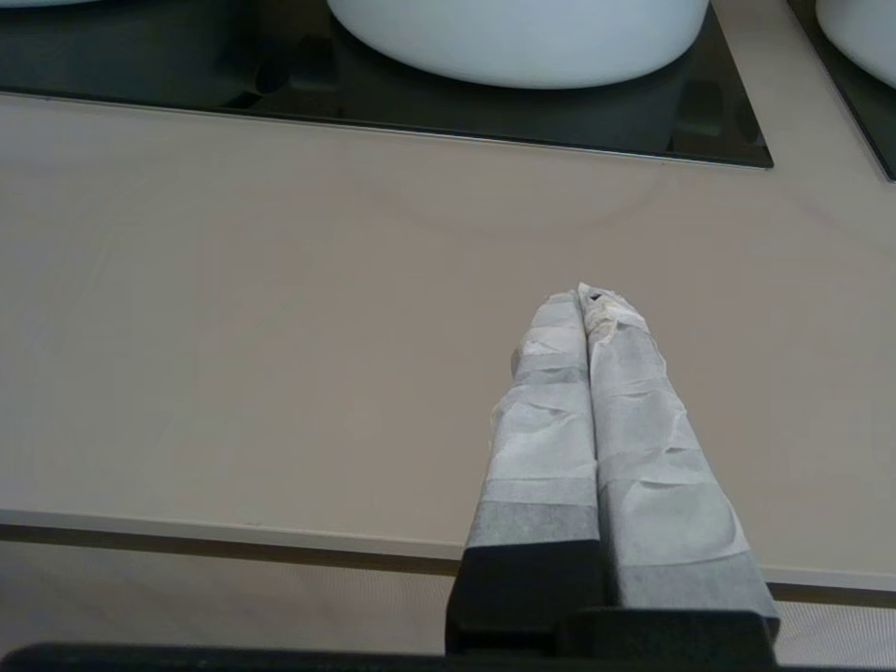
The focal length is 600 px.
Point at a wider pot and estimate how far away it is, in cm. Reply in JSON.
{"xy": [518, 41], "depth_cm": 41.3}
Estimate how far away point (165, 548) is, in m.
0.236
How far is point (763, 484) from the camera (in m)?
0.263
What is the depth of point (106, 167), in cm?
36.3
